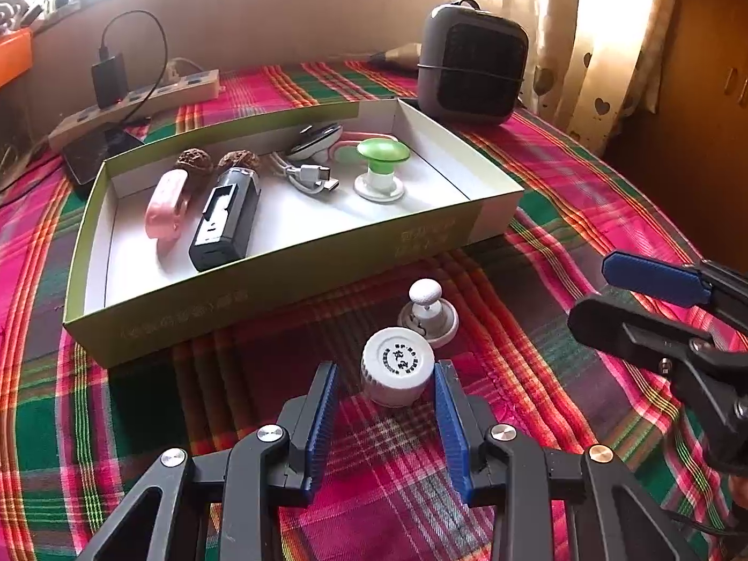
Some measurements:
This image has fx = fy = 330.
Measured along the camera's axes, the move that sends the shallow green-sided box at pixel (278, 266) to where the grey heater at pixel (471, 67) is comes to 12.8 cm right, 21.1 cm up and 14.7 cm forward.
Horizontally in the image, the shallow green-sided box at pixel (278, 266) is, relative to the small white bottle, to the left.
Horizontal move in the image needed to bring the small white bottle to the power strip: left.
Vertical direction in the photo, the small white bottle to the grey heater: up.
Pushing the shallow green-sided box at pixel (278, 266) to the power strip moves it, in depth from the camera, farther
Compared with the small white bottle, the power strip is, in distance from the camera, farther.
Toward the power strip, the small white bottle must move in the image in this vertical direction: up.
